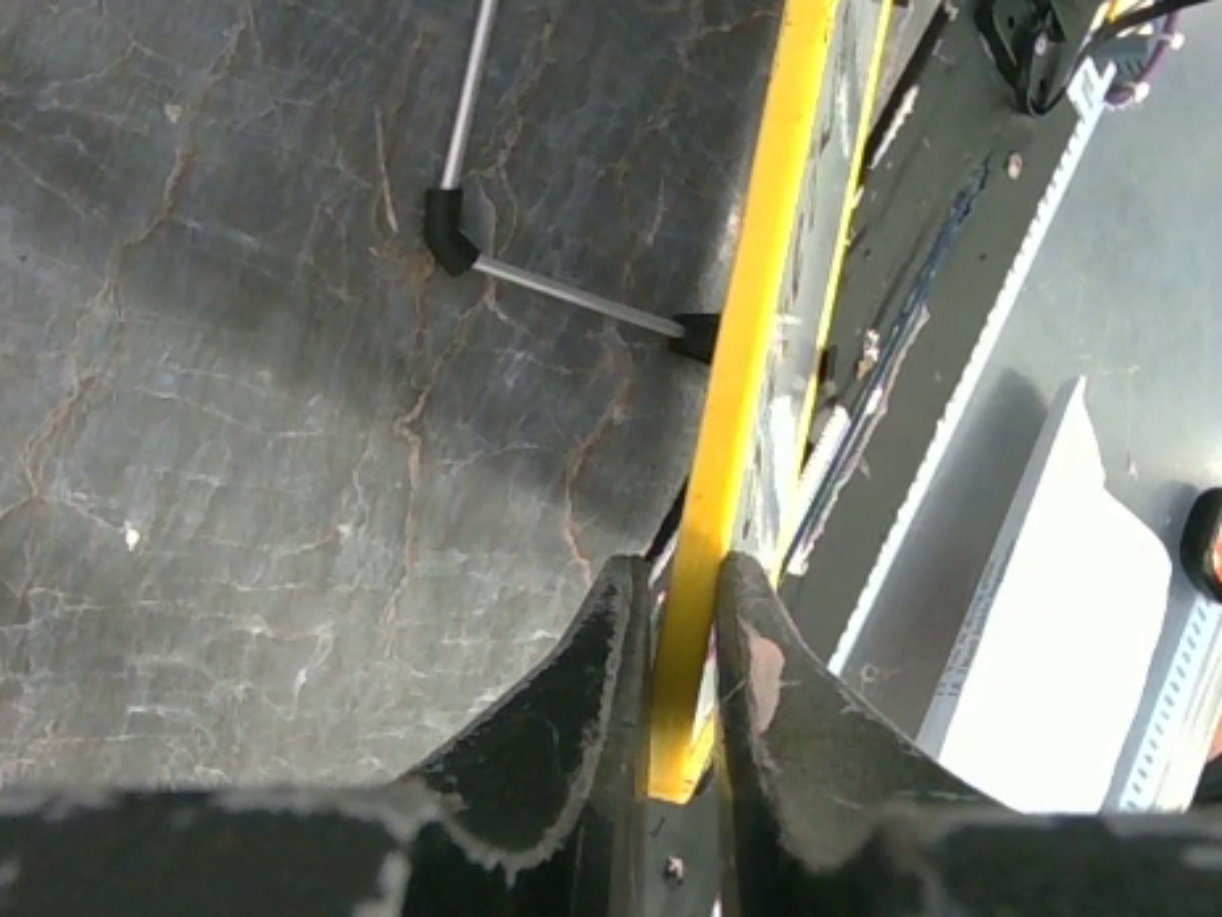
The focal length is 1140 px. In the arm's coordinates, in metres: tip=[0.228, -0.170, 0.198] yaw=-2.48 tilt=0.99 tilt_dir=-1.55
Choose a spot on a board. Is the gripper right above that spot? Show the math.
Board: pixel (746, 475)
Where the gripper would land: (177, 431)
Gap right in the picture ≈ 0.003 m
Gap up in the picture ≈ 0.015 m (measured parallel to the ground, though from here the point appears below the landing spot)
Picture right, in the arm's axes = (cos(yaw), sin(yaw)) = (cos(-2.48), sin(-2.48)) = (-0.789, -0.614)
Picture up, in the arm's axes = (-sin(yaw), cos(yaw)) = (0.614, -0.789)
Move = gap right × picture right + gap up × picture up = 0.003 × (-0.789, -0.614) + 0.015 × (0.614, -0.789) = (0.007, -0.014) m
Target = tip + move = (0.228, -0.170) + (0.007, -0.014) = (0.235, -0.184) m
Length of the move = √(0.007² + (-0.014)²) = 0.016 m
Lined up (within 0.02 m)? 0.016 < 0.02, so yes
